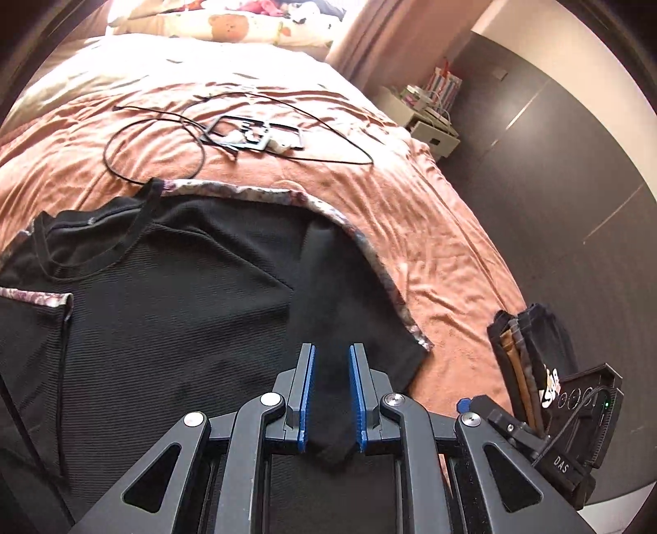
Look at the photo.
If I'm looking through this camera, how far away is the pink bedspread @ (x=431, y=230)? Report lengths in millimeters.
Somewhere near 404 millimeters.
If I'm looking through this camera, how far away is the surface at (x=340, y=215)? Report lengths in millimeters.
Somewhere near 304 millimeters.
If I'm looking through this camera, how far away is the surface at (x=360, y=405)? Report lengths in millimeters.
Somewhere near 75 millimeters.
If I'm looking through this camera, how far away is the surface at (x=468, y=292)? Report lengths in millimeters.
Somewhere near 386 millimeters.
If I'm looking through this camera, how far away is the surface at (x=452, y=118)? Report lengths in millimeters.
Somewhere near 1189 millimeters.
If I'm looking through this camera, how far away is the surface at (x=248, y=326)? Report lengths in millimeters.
Somewhere near 223 millimeters.
